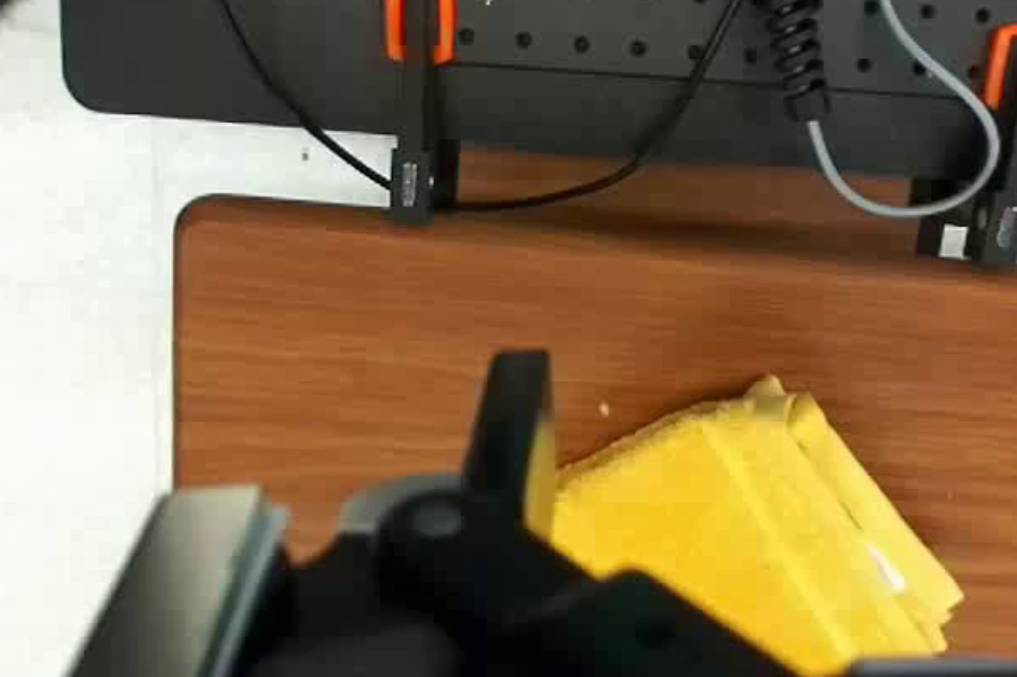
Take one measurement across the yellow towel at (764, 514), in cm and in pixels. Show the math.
Real span ~ 17.3 cm
Opposite edges: (616, 442), (953, 606)
Span in pixels = sqrt((953 - 616)**2 + (606 - 442)**2) = 375 px
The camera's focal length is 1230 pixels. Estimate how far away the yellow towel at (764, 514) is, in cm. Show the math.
Depth = focal length * real span / span in pixels = 1230 * 17.3 / 375 = 56.7 cm
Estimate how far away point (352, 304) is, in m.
0.544
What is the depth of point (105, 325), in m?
1.326
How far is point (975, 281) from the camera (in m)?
0.556
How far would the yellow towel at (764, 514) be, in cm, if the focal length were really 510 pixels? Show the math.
Depth = focal length * real span / span in pixels = 510 * 17.3 / 375 = 23.5 cm
